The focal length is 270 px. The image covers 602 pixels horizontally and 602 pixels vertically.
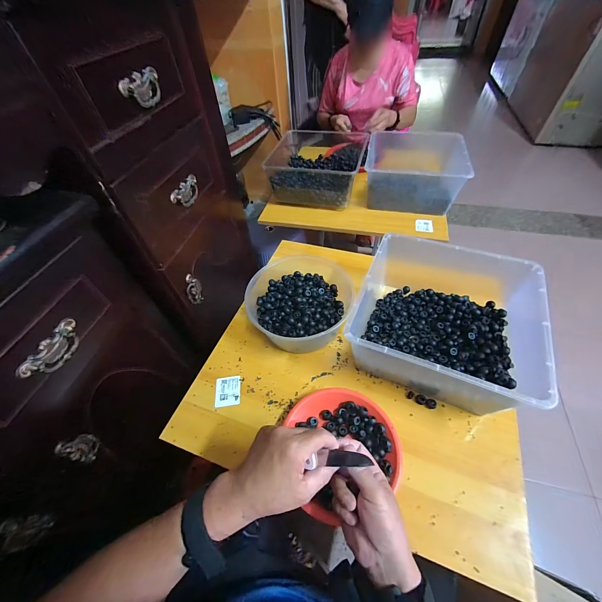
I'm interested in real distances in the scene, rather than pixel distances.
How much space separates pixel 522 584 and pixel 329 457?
0.301 meters

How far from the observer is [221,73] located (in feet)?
3.871

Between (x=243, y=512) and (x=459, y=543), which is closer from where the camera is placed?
(x=243, y=512)

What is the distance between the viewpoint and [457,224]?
1551mm

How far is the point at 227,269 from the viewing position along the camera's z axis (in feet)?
2.533

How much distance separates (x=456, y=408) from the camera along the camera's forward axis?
49.5 cm

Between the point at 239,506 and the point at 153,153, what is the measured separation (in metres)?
0.531

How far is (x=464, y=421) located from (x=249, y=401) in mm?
395

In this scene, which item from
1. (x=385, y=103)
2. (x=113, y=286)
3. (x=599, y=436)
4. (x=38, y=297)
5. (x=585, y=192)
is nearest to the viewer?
(x=38, y=297)

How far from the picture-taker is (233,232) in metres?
0.765

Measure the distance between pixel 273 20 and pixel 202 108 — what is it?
33.66 inches

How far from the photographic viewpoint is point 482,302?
1.980 feet

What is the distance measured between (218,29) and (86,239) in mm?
1189

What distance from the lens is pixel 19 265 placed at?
325mm

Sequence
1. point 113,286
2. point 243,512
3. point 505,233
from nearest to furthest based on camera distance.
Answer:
point 243,512
point 113,286
point 505,233

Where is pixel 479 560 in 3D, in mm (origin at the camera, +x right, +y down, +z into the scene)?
(245, 357, 373)

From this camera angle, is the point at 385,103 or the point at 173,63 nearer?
the point at 173,63

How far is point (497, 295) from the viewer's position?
1.924 feet

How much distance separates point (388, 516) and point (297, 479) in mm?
112

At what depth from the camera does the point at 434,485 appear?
430 millimetres

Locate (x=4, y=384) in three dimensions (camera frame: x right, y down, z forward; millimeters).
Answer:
(-373, 105, 342)

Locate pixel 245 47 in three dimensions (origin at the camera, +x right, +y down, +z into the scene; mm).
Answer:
(-227, -1044, 1117)

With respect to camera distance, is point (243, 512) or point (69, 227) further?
point (69, 227)
